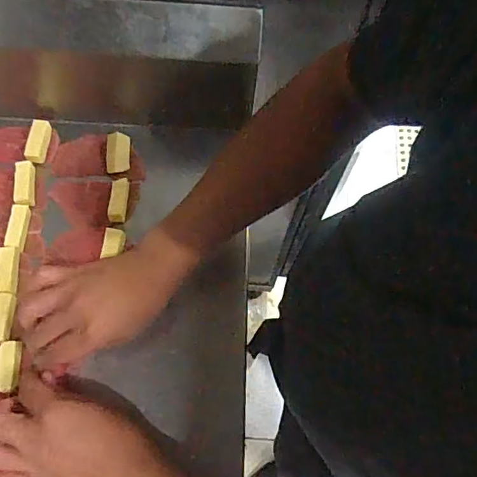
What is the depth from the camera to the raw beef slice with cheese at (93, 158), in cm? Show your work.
Edge pixels: (51, 161), (143, 166)
Actual size across the line of sight ≈ 10.5 cm
Apparent size = sqrt((143 - 51)^2 + (166 - 161)^2) = 92 px
Focal length ≈ 490 px
Distance from the camera = focal length * actual size / apparent size = 490 * 10.5 / 92 = 55.9 cm
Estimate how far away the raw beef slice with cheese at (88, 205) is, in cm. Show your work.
Edge pixels: (48, 194), (139, 193)
Actual size across the line of sight ≈ 9.9 cm
Apparent size = sqrt((139 - 48)^2 + (194 - 193)^2) = 91 px
Distance from the camera = focal length * actual size / apparent size = 490 * 9.9 / 91 = 53.3 cm
